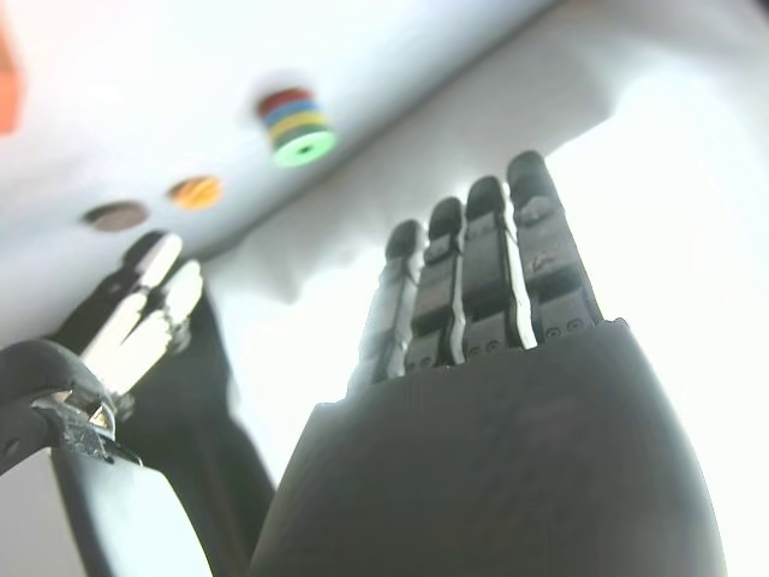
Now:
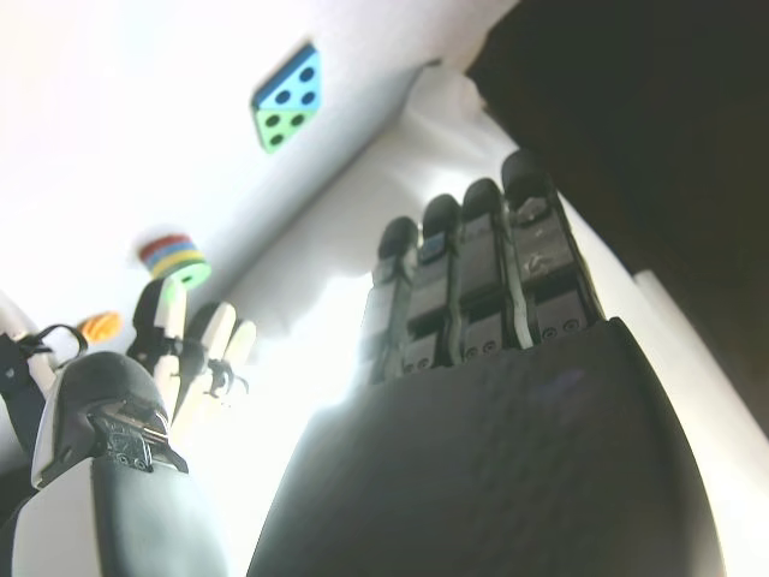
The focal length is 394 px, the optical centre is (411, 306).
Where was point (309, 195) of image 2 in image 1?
[454, 64]
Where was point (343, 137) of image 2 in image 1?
out of view
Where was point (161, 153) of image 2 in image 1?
out of view
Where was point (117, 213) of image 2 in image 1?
[244, 41]
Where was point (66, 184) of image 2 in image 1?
out of view
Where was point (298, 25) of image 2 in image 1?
out of view
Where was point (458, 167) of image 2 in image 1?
[684, 50]
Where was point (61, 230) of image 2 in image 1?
[176, 52]
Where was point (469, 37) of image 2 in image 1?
out of view
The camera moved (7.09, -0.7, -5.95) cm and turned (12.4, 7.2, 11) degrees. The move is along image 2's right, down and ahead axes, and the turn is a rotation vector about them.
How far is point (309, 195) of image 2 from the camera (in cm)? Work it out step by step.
Match in image 1: (454, 64)
Lens distortion: small
With the camera's turn undone = (454, 64) rotated by (-12.4, -7.2, -11) degrees = (368, 170)
Disparity in x = 368 - 309 = 59 px
Pixels from centre = 368 - 411 = -43 px
Depth = (focal length × move right - pixels from centre × move ahead) / disparity = (394 × 7.09 - (-43) × (-5.95)) / 59 = (2793.46 - 255.85) / 59 = 2537.61 / 59 = 43.0 cm
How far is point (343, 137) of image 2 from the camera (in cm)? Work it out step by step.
Match in image 1: out of view, so can't triangulate
Depth ≈ 37.4 cm
